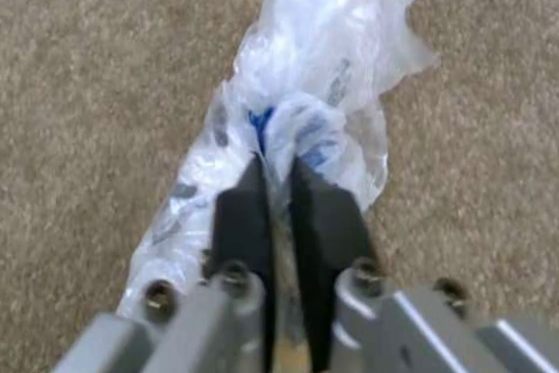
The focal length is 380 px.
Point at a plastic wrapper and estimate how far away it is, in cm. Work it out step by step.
Position in the image: (330, 43)
Endpoints: (213, 100), (383, 186)
Apparent size = √((383 - 213)² + (186 - 100)²) = 191 px
Actual size ≈ 7.5 cm
Distance = focal length × actual size / apparent size = 380 × 7.5 / 191 = 14.9 cm
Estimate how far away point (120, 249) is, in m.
0.156
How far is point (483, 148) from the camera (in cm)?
18.2
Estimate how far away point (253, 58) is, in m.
0.144
